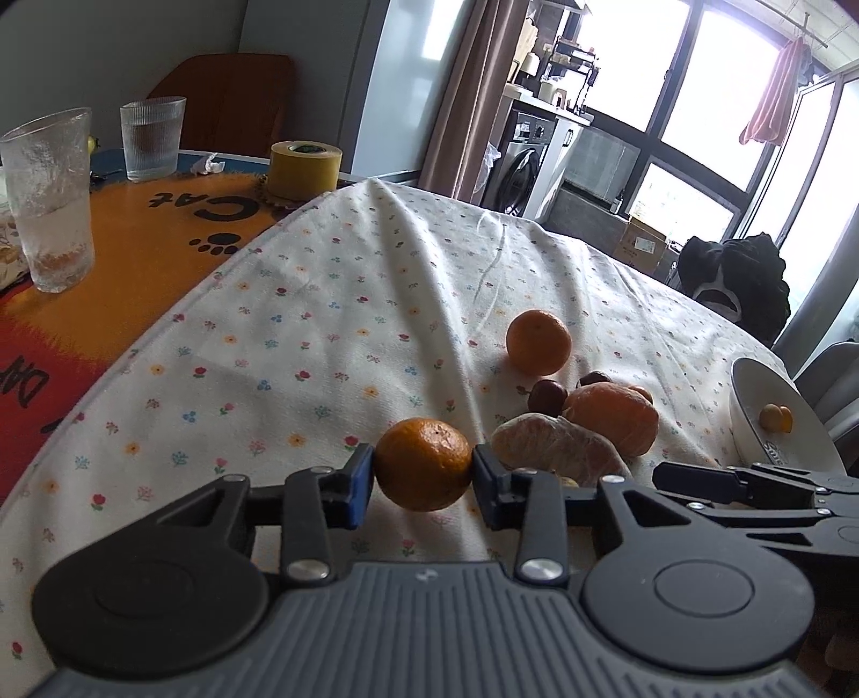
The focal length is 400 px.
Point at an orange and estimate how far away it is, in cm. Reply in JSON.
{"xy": [422, 459], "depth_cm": 12.7}
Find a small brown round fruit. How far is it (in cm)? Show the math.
Position in the image: (547, 396)
Edges: (530, 392), (563, 403)
Size in the image = √((563 − 530)² + (403 − 392)²) = 35 px
True size ≈ 2.0 cm
Distance = focal length × true size / size in the image = 400 × 2.0 / 35 = 22.9 cm
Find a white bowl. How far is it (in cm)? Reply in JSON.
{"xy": [756, 386], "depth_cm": 30.2}
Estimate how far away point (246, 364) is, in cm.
19.9
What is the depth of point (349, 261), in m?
0.302
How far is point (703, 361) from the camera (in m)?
0.354
